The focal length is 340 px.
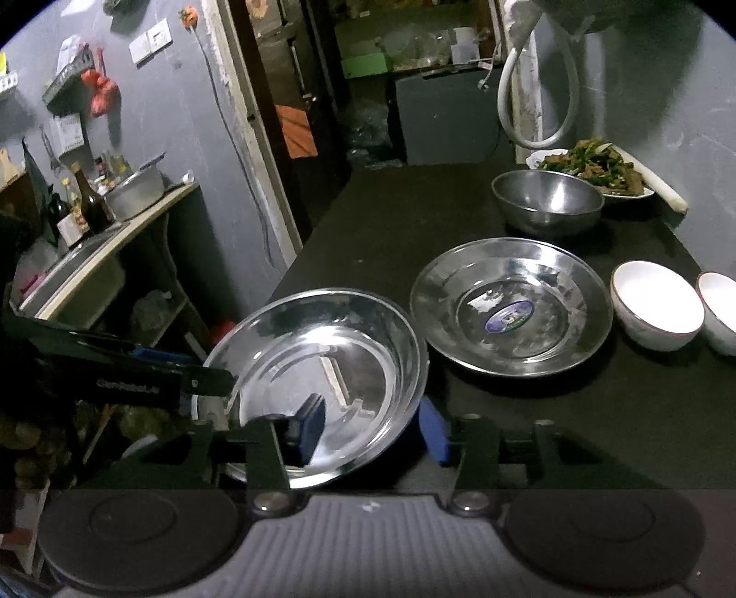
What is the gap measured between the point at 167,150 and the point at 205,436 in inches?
45.34

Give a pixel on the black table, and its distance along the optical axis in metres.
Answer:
(414, 207), 0.442 metres

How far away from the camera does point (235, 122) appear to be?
2.574 feet

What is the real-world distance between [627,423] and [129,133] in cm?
139.6

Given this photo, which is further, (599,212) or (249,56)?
(249,56)

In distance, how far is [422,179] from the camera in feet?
1.702

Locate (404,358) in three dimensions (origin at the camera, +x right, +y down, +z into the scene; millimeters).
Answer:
(18, 25, 210)

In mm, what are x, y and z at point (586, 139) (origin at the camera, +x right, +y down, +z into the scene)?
(467, -393, 571)

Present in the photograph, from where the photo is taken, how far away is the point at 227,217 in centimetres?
101.3

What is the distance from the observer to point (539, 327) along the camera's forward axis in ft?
0.808

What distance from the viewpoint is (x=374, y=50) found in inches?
60.76

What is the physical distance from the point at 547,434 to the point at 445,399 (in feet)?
0.476

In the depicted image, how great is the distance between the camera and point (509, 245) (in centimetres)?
29.5

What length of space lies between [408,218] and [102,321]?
100.6 centimetres

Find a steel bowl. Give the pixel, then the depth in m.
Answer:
(548, 203), 0.348 m

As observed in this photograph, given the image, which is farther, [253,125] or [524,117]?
[253,125]

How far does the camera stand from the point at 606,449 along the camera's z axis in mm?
163

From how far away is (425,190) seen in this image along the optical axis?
0.481 metres

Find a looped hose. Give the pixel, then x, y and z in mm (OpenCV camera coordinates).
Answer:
[538,92], at (379, -517, 595)

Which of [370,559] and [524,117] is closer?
[370,559]

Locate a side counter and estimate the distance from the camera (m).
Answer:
(115,221), 0.873 m

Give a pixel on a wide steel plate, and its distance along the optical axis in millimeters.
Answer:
(322,359), 239 millimeters
